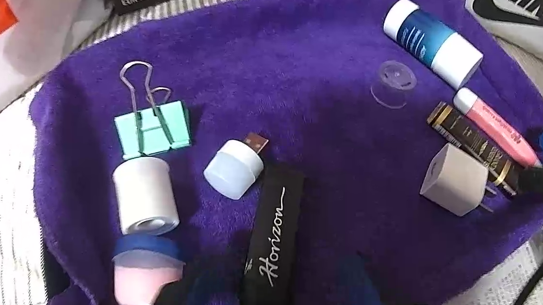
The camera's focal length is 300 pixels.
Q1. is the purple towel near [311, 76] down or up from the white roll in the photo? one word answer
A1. up

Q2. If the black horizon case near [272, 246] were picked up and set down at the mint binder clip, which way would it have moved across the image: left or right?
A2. left

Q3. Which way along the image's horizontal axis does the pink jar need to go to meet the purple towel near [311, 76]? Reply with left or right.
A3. right

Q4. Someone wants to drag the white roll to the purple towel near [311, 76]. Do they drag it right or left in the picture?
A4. right

